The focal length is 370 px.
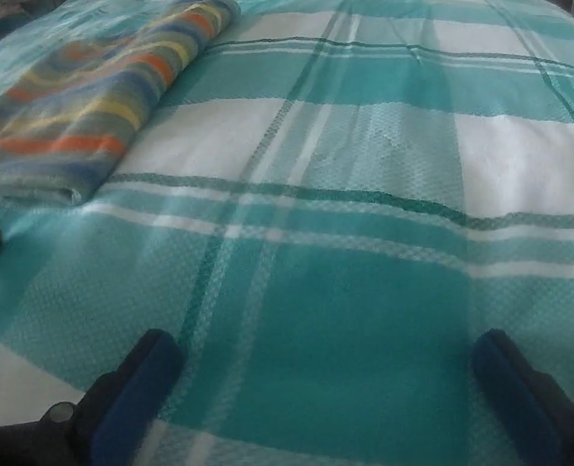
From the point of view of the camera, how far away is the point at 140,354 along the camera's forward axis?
0.283 ft

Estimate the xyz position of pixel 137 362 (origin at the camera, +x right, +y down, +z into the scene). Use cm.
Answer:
(-3.9, 3.3, 8.4)

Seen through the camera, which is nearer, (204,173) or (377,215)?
(377,215)

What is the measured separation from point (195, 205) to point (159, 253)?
25 mm

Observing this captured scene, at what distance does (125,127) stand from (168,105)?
0.112 ft

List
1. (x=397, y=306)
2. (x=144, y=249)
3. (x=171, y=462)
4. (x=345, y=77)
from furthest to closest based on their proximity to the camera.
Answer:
(x=345, y=77), (x=144, y=249), (x=397, y=306), (x=171, y=462)

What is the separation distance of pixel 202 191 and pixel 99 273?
0.173 ft

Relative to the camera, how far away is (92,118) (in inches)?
7.18

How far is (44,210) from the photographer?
0.155m

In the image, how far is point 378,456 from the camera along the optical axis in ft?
0.242

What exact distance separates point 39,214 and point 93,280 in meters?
0.071

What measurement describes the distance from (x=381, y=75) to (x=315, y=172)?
9.9cm

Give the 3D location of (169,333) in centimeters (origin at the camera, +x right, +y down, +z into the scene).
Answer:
(-3.6, 3.0, 10.4)

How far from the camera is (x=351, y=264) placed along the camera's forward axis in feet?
0.376

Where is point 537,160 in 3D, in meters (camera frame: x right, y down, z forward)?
(0.114, -0.033, 0.137)

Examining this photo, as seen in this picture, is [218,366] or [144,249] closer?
[218,366]

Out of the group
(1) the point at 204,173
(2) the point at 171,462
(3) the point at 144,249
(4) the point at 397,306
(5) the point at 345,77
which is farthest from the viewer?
(5) the point at 345,77

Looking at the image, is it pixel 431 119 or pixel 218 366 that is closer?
pixel 218 366

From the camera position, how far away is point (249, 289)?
0.112 metres

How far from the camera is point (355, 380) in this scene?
89 mm

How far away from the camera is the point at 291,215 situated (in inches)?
5.18

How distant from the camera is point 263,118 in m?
0.177

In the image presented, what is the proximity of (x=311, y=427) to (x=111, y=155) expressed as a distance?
0.519 ft
